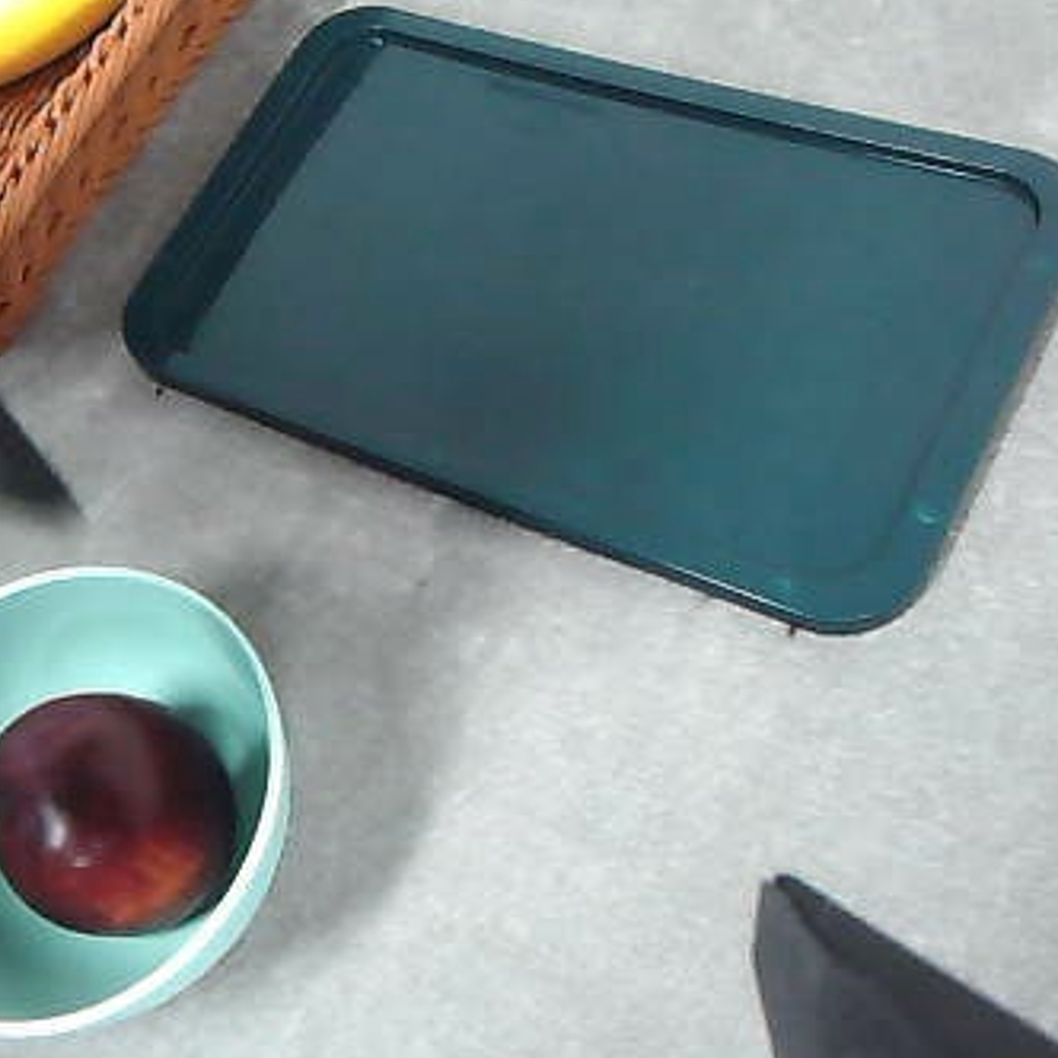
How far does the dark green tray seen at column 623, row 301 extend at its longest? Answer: 10.6 inches
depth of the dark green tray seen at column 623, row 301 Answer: 17.3 inches
